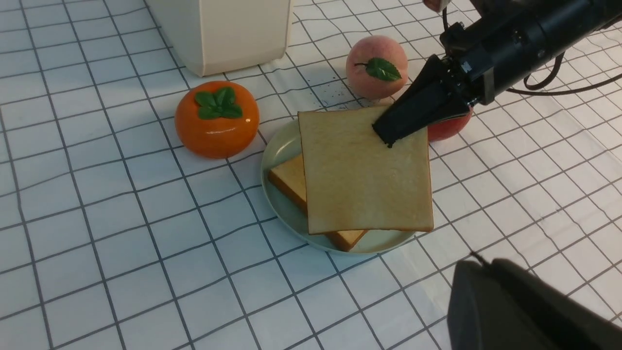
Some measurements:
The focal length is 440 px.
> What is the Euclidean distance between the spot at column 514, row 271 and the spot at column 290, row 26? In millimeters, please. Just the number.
464
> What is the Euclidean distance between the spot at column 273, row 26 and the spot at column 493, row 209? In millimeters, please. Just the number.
329
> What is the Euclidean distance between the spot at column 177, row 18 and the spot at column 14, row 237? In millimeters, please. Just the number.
275
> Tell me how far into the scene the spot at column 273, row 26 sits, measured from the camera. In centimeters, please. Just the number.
50.0
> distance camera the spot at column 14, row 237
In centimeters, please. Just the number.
38.4
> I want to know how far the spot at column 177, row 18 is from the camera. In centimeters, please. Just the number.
48.9
